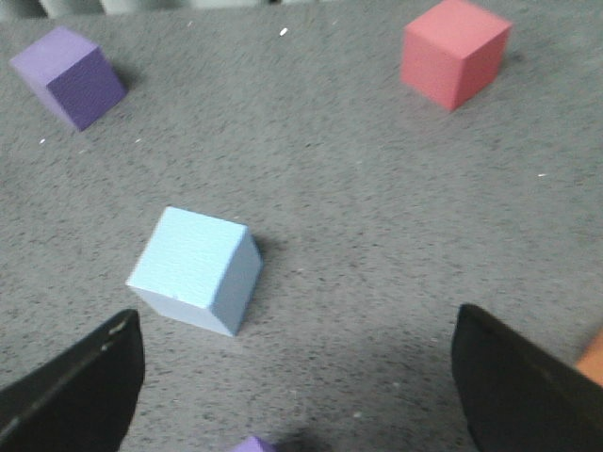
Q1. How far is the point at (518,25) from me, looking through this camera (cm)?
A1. Around 46.1cm

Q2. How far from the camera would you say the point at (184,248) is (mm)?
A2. Around 298mm

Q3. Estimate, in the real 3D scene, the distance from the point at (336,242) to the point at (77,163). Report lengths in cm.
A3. Around 24.9cm

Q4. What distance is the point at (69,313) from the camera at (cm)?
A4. Around 34.8cm

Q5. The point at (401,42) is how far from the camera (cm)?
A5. Around 46.6cm

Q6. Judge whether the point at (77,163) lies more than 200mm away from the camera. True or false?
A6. True

